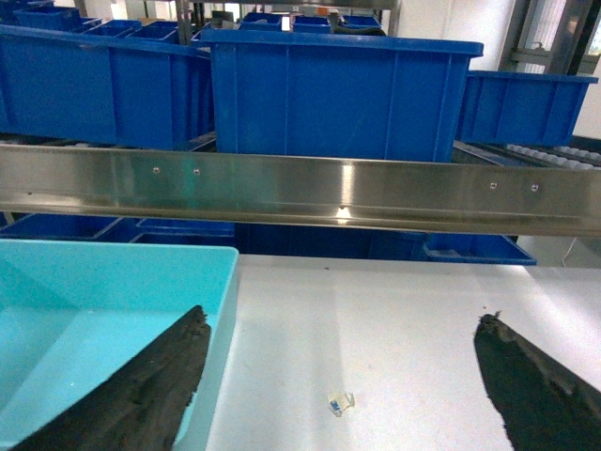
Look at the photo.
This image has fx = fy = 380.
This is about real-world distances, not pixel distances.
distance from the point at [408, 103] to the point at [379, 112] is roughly 0.037 m
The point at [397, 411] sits 0.378 m from the camera.
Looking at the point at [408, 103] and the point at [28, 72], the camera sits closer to the point at [408, 103].
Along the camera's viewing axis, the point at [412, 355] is 0.442 m out.
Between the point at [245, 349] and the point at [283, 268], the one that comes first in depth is the point at [245, 349].
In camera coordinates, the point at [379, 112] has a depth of 0.497 m.
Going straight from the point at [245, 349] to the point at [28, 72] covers 0.558 m.
